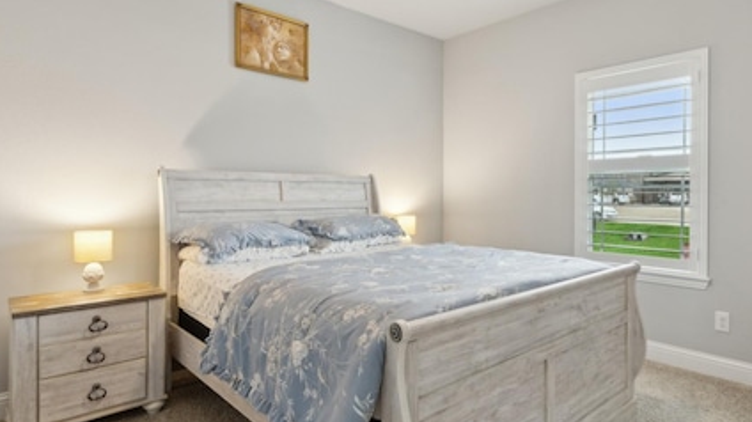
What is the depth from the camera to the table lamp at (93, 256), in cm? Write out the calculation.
Opposite edges: (93, 229), (93, 291)
Physical size parallel to the image plane ≈ 33.5 cm
Apparent size = 291 − 229 = 62 px
Focal length ≈ 460 px
Distance = focal length × physical size ÷ apparent size = 460 × 33.5 ÷ 62 = 248.5 cm
